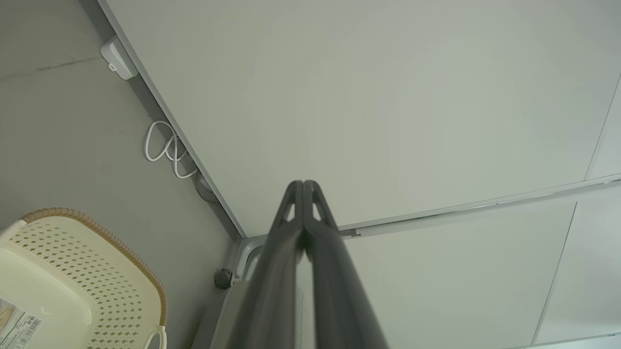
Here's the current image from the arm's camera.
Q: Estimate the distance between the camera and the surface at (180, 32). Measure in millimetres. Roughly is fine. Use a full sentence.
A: Seen from the camera, the surface at (180, 32) lies at a depth of 591 millimeters.
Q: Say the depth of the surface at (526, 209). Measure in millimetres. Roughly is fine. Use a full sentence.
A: The surface at (526, 209) sits 820 millimeters from the camera.
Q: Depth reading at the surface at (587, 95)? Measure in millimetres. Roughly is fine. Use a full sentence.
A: From where the picture was taken, the surface at (587, 95) is about 619 millimeters away.
